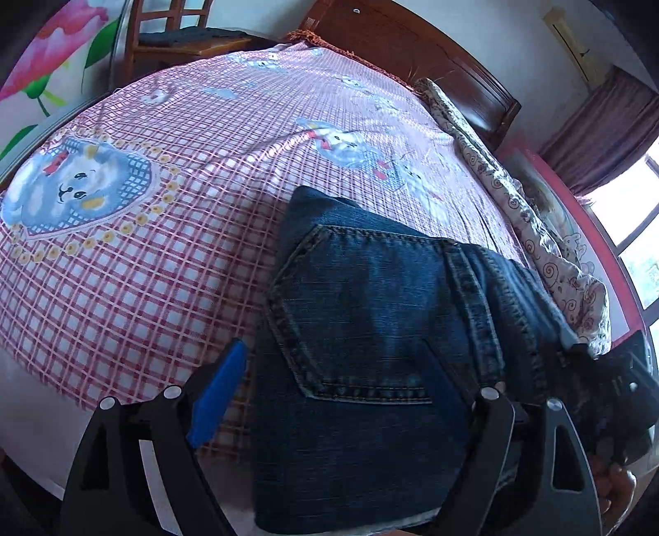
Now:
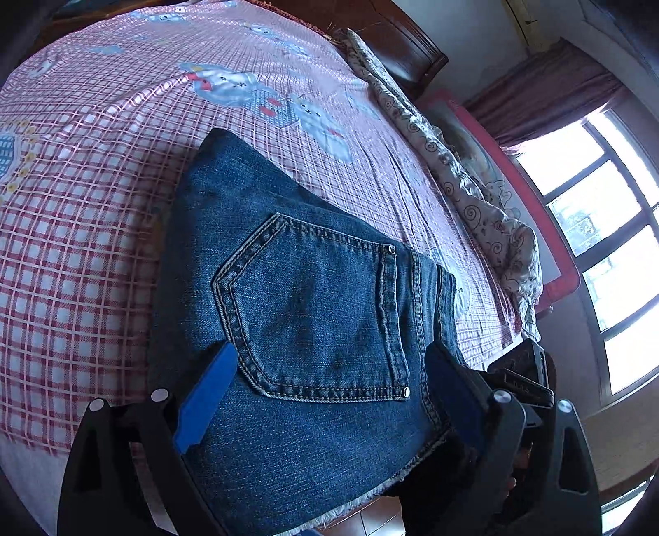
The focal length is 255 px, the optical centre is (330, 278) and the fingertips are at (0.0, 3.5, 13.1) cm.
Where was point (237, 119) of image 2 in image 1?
[358, 182]
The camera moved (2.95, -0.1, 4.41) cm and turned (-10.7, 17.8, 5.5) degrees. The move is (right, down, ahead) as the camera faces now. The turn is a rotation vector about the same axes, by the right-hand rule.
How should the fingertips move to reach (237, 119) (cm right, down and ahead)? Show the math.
Same point in image 1: (358, 182)
Lens distortion: too large to triangulate
Estimated depth ≈ 20.6 cm
Right of the camera ≈ -9.3 cm
Down from the camera ≈ -15.8 cm
Offset = (right, down, depth) − fingertips = (-9.3, -15.8, 20.6) − (0.0, 3.5, 13.1) = (-9.3, -19.3, 7.5) cm
Between the fingers? no
